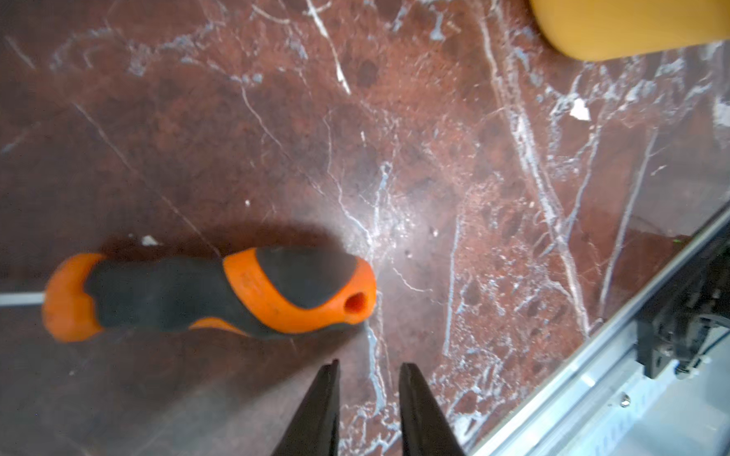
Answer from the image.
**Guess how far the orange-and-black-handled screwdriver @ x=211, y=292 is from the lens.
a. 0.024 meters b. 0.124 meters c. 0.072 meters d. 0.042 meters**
c

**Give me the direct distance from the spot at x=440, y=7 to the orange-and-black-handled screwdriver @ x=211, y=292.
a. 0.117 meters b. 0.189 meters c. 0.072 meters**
a

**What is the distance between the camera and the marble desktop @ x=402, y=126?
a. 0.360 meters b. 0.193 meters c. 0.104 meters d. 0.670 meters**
c

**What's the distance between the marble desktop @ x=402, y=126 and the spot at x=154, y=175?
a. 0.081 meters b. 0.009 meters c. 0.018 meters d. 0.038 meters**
a

